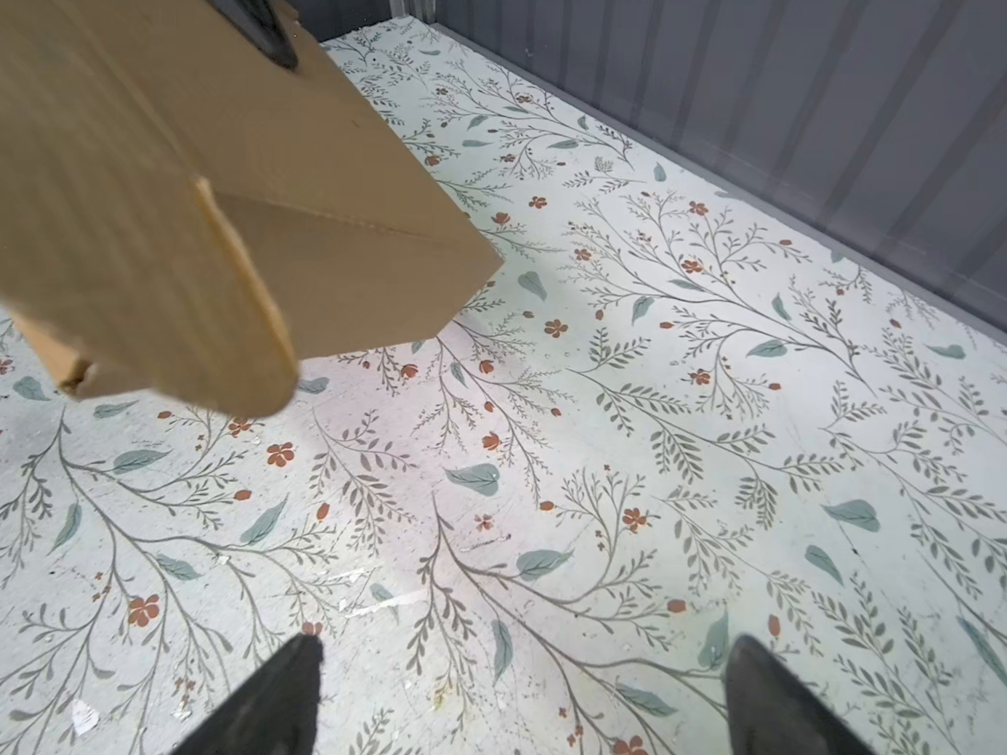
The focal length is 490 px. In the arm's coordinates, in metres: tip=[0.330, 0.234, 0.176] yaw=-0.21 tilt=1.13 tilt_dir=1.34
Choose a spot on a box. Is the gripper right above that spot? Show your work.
Box: at (77, 148)
Spot straight below the gripper: (508, 741)
Offset right in the picture: about -0.068 m
Offset up in the picture: about 0.048 m
Picture right, in the arm's axes = (cos(yaw), sin(yaw)) = (cos(-0.21), sin(-0.21)) = (0.978, -0.208)
Picture up, in the arm's axes = (-sin(yaw), cos(yaw)) = (0.208, 0.978)
Move = offset right * picture right + offset up * picture up = -0.068 * (0.978, -0.208) + 0.048 * (0.208, 0.978) = (-0.057, 0.061) m
Target = tip + move = (0.330, 0.234) + (-0.057, 0.061) = (0.273, 0.295) m
Length of the move = sqrt((-0.057)^2 + 0.061^2) = 0.083 m
Lined up (within 0.02 m)? 0.083 >= 0.02, so no
